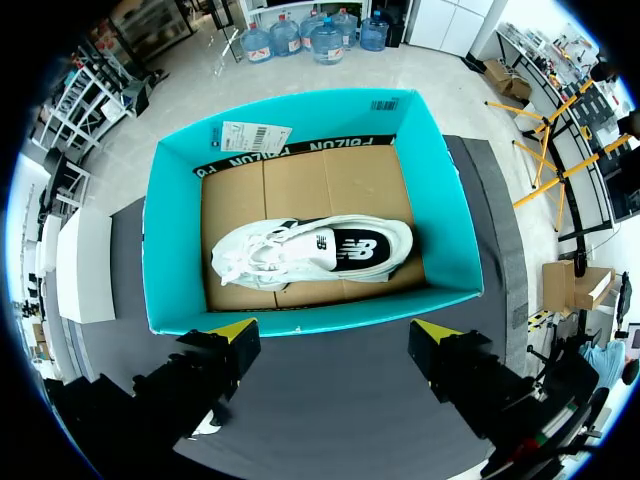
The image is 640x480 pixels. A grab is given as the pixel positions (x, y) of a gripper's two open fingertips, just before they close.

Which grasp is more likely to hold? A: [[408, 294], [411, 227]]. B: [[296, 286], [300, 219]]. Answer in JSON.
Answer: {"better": "B", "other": "slips"}

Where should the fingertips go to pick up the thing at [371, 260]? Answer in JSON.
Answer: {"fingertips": [[303, 286], [309, 222]]}

